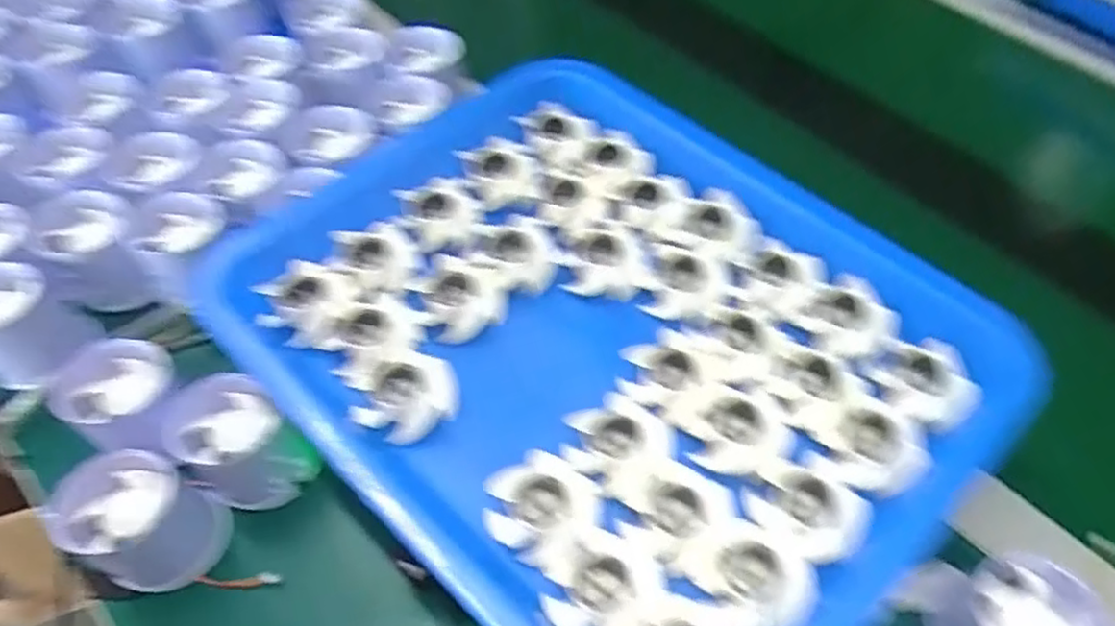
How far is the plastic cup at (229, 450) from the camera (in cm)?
36.1
